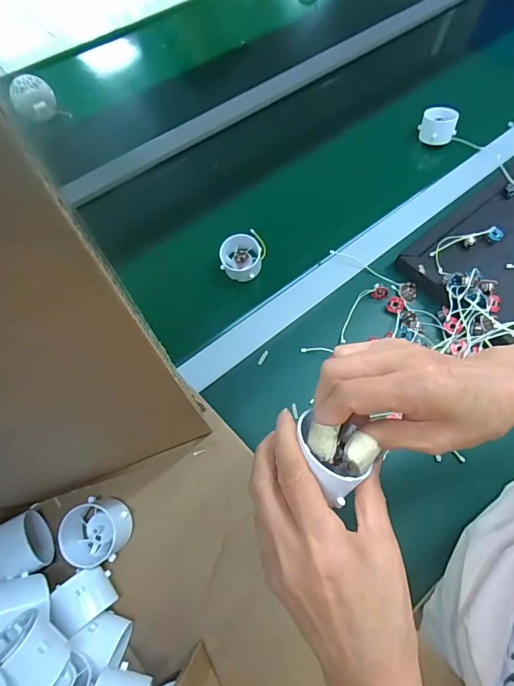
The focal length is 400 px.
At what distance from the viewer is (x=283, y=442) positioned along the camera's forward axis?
0.220 metres

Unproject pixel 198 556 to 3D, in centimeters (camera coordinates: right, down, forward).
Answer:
(-5.3, 19.2, 35.9)

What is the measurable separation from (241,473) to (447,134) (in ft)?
1.961

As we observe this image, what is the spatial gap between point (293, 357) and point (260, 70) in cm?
91.9

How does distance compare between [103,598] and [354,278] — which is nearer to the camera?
[103,598]

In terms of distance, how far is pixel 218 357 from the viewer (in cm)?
46.9

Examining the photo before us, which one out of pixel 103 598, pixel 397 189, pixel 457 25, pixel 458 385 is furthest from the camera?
pixel 457 25

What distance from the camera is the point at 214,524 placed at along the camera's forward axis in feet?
1.200

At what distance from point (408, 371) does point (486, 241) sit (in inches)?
16.96

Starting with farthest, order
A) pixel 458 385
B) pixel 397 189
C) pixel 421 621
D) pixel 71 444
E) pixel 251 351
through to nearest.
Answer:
pixel 71 444, pixel 397 189, pixel 251 351, pixel 421 621, pixel 458 385

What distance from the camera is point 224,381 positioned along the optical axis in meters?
0.452

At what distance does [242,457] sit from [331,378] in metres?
0.189

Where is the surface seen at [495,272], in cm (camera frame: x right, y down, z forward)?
(31.1, -9.2, 52.2)

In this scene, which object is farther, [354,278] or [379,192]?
[379,192]

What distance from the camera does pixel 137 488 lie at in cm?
37.5

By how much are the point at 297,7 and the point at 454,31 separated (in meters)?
0.376

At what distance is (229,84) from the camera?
106.1 centimetres

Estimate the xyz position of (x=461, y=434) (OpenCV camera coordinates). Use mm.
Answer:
(111, 49, 215)

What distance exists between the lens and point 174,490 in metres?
0.374

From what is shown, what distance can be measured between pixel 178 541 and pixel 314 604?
202mm

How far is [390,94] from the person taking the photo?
1.274 meters

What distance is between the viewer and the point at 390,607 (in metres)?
0.192
